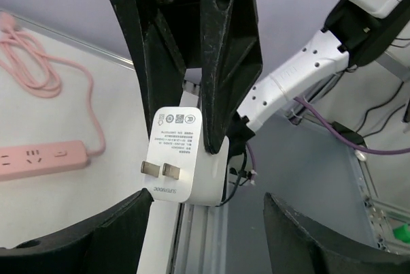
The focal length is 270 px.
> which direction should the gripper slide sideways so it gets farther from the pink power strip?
Right.
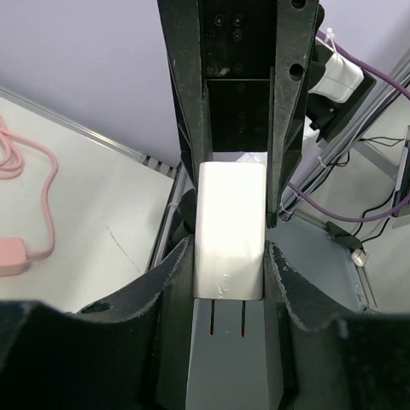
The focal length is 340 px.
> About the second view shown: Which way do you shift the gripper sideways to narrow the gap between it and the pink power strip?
Left.
